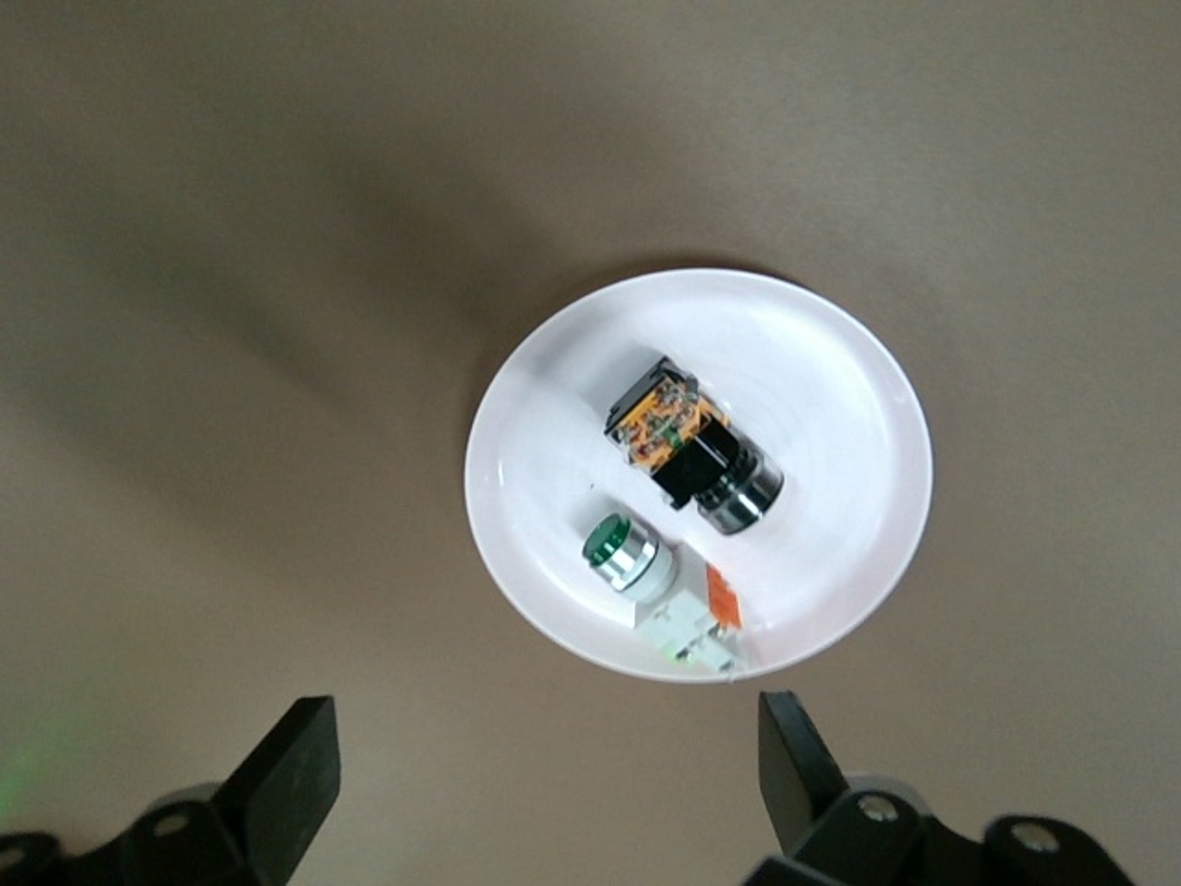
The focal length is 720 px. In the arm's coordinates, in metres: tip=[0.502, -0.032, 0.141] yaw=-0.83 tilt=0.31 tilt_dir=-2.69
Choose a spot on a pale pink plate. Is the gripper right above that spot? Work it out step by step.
Pale pink plate: pixel (831, 416)
Spot straight below the gripper: (595, 453)
Offset right in the picture ≈ 0.093 m
Offset up in the picture ≈ 0.020 m
Picture right, in the arm's axes = (cos(yaw), sin(yaw)) = (cos(-0.83), sin(-0.83)) = (0.675, -0.738)
Picture up, in the arm's axes = (-sin(yaw), cos(yaw)) = (0.738, 0.675)
Move = offset right × picture right + offset up × picture up = 0.093 × (0.675, -0.738) + 0.020 × (0.738, 0.675) = (0.078, -0.055) m
New position = tip + move = (0.502, -0.032) + (0.078, -0.055) = (0.580, -0.087) m
Distance to move = √(0.078² + (-0.055)²) = 0.095 m
Lined up (within 0.02 m)? 0.095 ≥ 0.02, so no
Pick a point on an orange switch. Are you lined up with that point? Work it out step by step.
Orange switch: pixel (687, 449)
Spot straight below the gripper: (595, 453)
Offset right in the picture ≈ 0.036 m
Offset up in the picture ≈ 0.016 m
Picture right, in the arm's axes = (cos(yaw), sin(yaw)) = (cos(-0.83), sin(-0.83)) = (0.675, -0.738)
Picture up, in the arm's axes = (-sin(yaw), cos(yaw)) = (0.738, 0.675)
Move = offset right × picture right + offset up × picture up = 0.036 × (0.675, -0.738) + 0.016 × (0.738, 0.675) = (0.036, -0.016) m
New position = tip + move = (0.502, -0.032) + (0.036, -0.016) = (0.538, -0.048) m
Distance to move = √(0.036² + (-0.016)²) = 0.039 m
Lined up (within 0.02 m)? 0.039 ≥ 0.02, so no
